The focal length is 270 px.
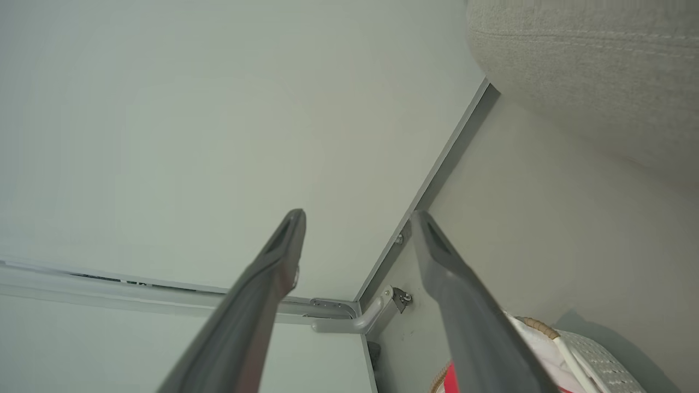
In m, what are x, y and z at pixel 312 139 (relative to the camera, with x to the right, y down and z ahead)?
(-0.088, -0.133, 0.636)

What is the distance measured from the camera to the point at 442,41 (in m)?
0.567

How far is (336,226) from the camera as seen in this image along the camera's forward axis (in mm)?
789

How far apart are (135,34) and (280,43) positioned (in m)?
0.257

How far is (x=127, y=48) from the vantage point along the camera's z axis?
0.473 meters

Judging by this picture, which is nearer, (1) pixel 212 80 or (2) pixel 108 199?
(1) pixel 212 80

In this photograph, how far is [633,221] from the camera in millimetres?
374

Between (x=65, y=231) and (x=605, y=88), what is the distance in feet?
3.285

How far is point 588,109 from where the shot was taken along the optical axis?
8.49 inches

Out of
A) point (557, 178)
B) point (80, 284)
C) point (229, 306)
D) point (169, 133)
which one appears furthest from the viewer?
point (80, 284)

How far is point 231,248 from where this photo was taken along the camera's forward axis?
0.763 m

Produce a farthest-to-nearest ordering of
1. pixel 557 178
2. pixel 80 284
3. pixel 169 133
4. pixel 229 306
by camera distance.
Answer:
pixel 80 284 > pixel 169 133 > pixel 557 178 > pixel 229 306

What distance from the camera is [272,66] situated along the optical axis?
540mm

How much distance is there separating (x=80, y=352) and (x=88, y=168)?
39.9 cm

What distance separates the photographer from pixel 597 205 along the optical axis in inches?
16.68

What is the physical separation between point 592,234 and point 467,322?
1.670ft

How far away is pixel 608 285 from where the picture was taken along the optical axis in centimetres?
38.5

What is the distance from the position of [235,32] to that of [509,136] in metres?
0.622

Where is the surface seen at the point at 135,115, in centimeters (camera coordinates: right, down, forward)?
(-43.4, -16.4, 53.2)

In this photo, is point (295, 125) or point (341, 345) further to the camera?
point (341, 345)

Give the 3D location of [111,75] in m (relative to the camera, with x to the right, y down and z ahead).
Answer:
(-0.449, -0.228, 0.487)

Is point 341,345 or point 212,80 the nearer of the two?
point 212,80

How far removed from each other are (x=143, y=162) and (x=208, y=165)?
0.441 feet
